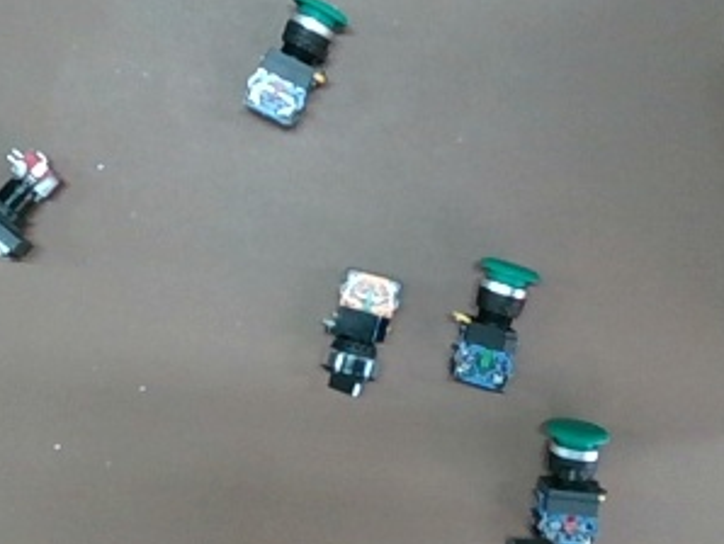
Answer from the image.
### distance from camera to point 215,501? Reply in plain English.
Looks like 0.607 m.

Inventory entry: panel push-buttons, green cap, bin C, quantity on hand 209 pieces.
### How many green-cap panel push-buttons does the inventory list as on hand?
209 pieces

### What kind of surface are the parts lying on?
A plain brownish surface

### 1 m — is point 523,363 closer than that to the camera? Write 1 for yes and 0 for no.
1

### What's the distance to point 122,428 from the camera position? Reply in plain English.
It's about 0.602 m away.

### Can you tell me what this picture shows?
Several electrical switch components, three of them with green mushroom-shaped caps, lie scattered on a plain brown surface.

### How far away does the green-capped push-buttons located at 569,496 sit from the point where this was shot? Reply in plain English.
Roughly 0.585 m.

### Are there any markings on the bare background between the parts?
Yes, a few tiny white specks

